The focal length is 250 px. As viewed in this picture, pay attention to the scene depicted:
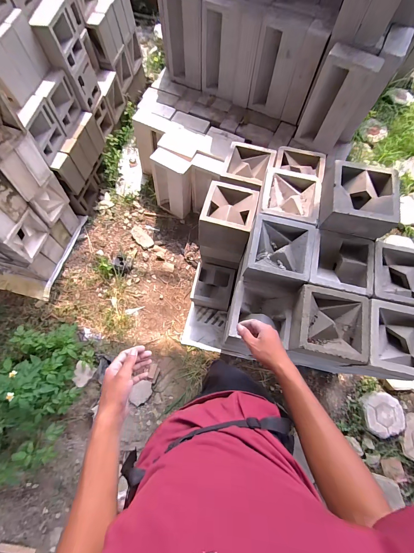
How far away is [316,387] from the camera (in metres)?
1.32

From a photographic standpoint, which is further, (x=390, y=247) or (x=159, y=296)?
(x=159, y=296)

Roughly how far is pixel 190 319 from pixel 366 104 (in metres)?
1.30

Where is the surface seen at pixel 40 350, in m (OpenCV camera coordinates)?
(-0.796, 0.356, 1.220)

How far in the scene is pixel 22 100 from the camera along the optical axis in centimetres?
109.9

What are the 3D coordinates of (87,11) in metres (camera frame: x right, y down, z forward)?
(-0.672, -1.491, 1.436)

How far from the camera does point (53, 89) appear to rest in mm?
1166

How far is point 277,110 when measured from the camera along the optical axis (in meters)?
1.35

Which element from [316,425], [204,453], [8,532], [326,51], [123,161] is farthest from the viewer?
[123,161]

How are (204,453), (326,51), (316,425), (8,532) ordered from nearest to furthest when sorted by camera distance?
(204,453)
(316,425)
(326,51)
(8,532)

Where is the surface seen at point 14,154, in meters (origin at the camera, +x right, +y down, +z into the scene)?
(-0.774, -0.492, 1.026)

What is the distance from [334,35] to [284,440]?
4.569 feet

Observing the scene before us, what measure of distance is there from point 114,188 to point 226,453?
1690mm

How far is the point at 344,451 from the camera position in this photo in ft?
1.26

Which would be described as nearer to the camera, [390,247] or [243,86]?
[390,247]

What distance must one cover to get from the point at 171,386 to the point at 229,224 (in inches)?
36.10

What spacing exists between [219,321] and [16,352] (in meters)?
1.02

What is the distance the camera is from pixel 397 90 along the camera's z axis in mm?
1688

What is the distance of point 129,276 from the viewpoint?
4.963ft

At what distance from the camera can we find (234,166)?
1095mm

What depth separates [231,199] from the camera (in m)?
1.03

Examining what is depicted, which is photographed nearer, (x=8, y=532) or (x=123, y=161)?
(x=8, y=532)

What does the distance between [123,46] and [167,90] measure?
47.1cm
